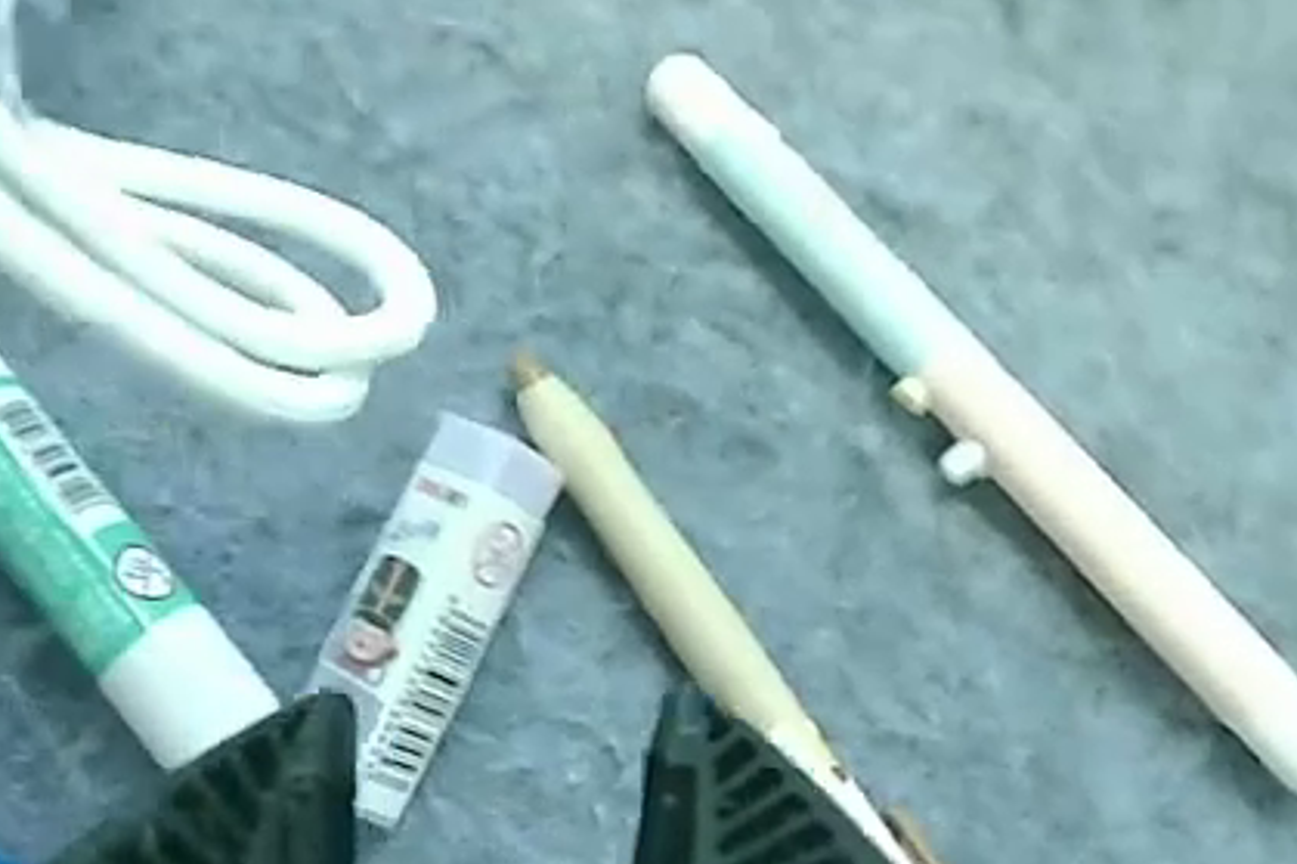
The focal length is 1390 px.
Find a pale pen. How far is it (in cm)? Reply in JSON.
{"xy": [1010, 441], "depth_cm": 20.6}
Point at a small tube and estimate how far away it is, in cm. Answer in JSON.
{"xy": [438, 611], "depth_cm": 20.2}
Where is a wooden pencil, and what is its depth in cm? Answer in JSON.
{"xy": [670, 549], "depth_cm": 21.0}
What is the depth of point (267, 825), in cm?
11.1
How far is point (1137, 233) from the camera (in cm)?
21.8
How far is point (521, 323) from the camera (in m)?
0.226
